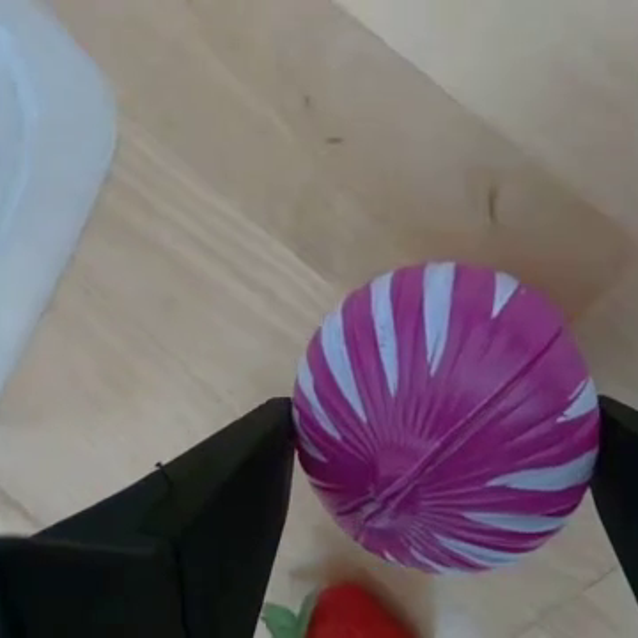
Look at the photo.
**Question:** With a horizontal ruler's zero at the left edge of the photo, which has the smaller reading, the small red strawberry @ (346, 612) or the striped magenta fruit @ (447, 415)?
**Answer:** The small red strawberry

**Question:** If the striped magenta fruit @ (447, 415) tows the small red strawberry @ (346, 612) behind it, which way is the pair heading in the image, left or right?
**Answer:** Right

**Question:** If a fog effect that thickens with distance were added to this image, which of the striped magenta fruit @ (447, 415) or the small red strawberry @ (346, 612) would look more washed out?
**Answer:** The small red strawberry

